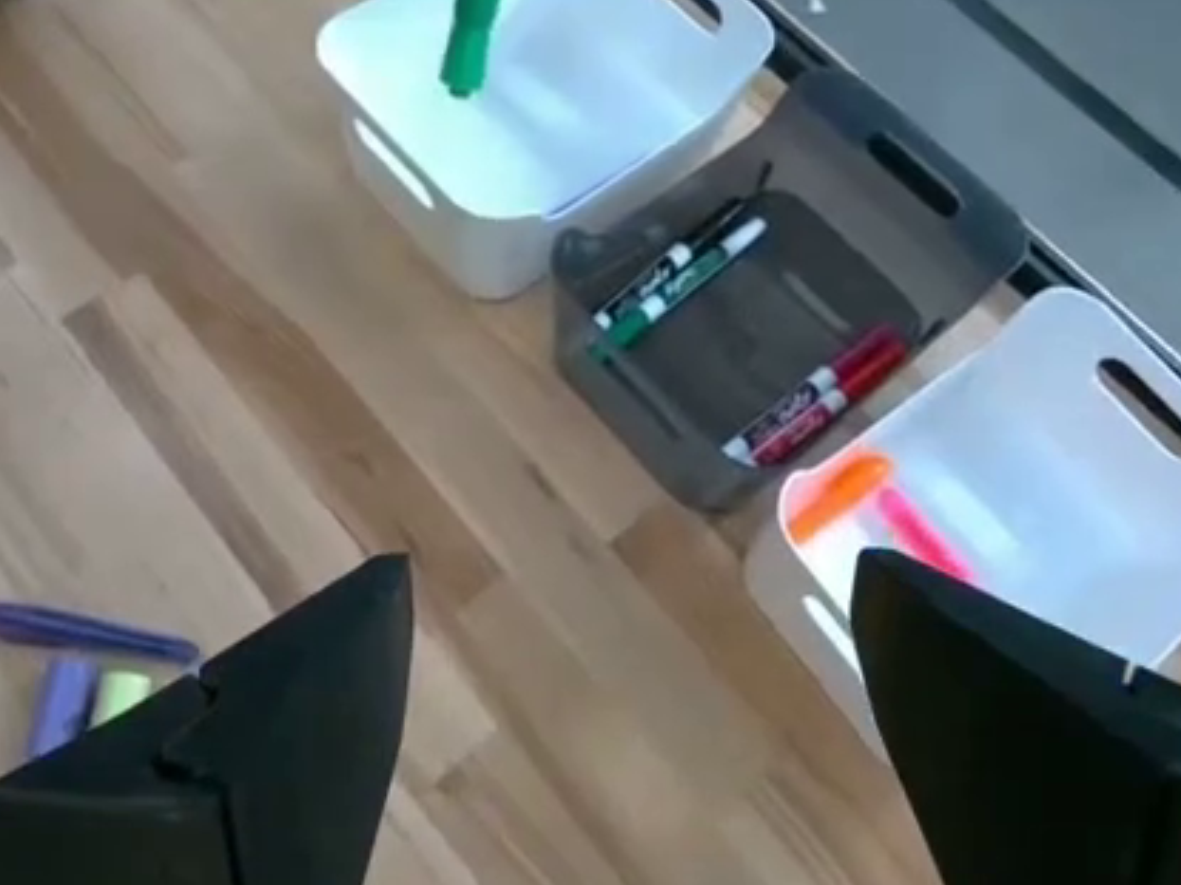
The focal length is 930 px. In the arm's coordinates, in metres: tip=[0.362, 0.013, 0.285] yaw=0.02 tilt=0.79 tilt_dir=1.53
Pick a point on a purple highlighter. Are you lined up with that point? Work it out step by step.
Purple highlighter: pixel (69, 684)
Going straight down, the gripper lands at: (542, 775)
Error right in the picture ≈ -0.188 m
Error up in the picture ≈ 0.030 m
Picture right, in the arm's axes = (cos(yaw), sin(yaw)) = (cos(0.02), sin(0.02)) = (1.000, 0.020)
Picture up, in the arm's axes = (-sin(yaw), cos(yaw)) = (-0.020, 1.000)
Move = error right × picture right + error up × picture up = -0.188 × (1.000, 0.020) + 0.030 × (-0.020, 1.000) = (-0.189, 0.026) m
Goal = tip + move = (0.362, 0.013) + (-0.189, 0.026) = (0.173, 0.039) m
Distance to move = √((-0.189)² + 0.026²) = 0.191 m
Lined up (within 0.02 m)? 0.191 ≥ 0.02, so no
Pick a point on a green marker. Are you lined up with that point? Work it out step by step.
Green marker: pixel (658, 300)
Going straight down, the gripper lands at: (542, 775)
Error right in the picture ≈ 0.056 m
Error up in the picture ≈ 0.224 m
Picture right, in the arm's axes = (cos(yaw), sin(yaw)) = (cos(0.02), sin(0.02)) = (1.000, 0.020)
Picture up, in the arm's axes = (-sin(yaw), cos(yaw)) = (-0.020, 1.000)
Move = error right × picture right + error up × picture up = 0.056 × (1.000, 0.020) + 0.224 × (-0.020, 1.000) = (0.052, 0.225) m
Goal = tip + move = (0.362, 0.013) + (0.052, 0.225) = (0.414, 0.238) m
Distance to move = √(0.052² + 0.225²) = 0.231 m
Lined up (within 0.02 m)? 0.231 ≥ 0.02, so no
